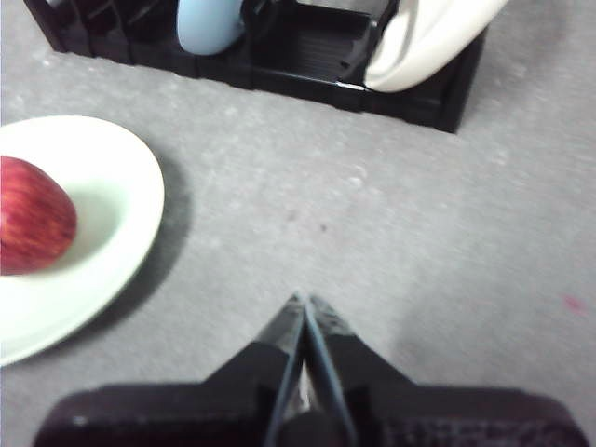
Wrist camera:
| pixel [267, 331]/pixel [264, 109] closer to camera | pixel [267, 331] |
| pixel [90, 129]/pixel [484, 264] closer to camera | pixel [484, 264] |
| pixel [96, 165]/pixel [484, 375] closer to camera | pixel [484, 375] |
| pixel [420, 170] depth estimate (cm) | 31.2 |
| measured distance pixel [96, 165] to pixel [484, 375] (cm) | 31.3 |
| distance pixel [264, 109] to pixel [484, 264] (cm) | 21.4 |
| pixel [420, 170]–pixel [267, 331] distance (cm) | 24.0 |
